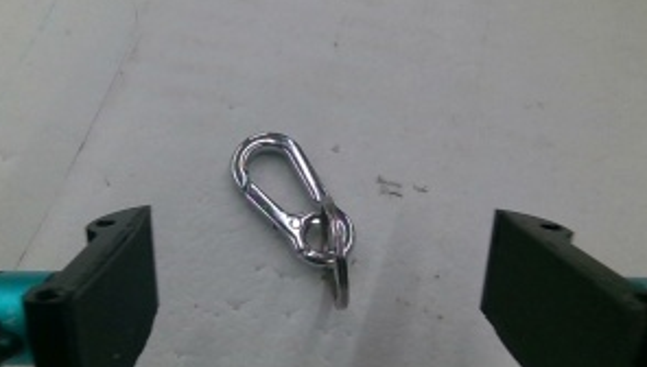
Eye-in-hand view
Operator: Which of the spot at (304, 25) or the clip at (291, 208) is the shorter distance from the camera? Return JSON.
Robot: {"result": "clip at (291, 208)"}
Operator: Which of the spot at (427, 123) or the spot at (182, 296) is the shorter distance from the camera? Return JSON.
Robot: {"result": "spot at (182, 296)"}
Operator: Which of the spot at (40, 182) or the spot at (130, 16) is the shorter distance from the camera? Return JSON.
Robot: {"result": "spot at (40, 182)"}
Operator: Which of the spot at (259, 184) or the spot at (624, 64) is the shorter distance from the camera? Return JSON.
Robot: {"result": "spot at (259, 184)"}
Operator: Quick check: how far is the clip at (291, 208) from the spot at (259, 184), in centimeters? Return JSON.
Robot: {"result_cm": 1.3}
Operator: Let me check the distance from the spot at (130, 16) to the spot at (427, 123). (Unit: centimeters) Return JSON.
Robot: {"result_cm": 11.5}
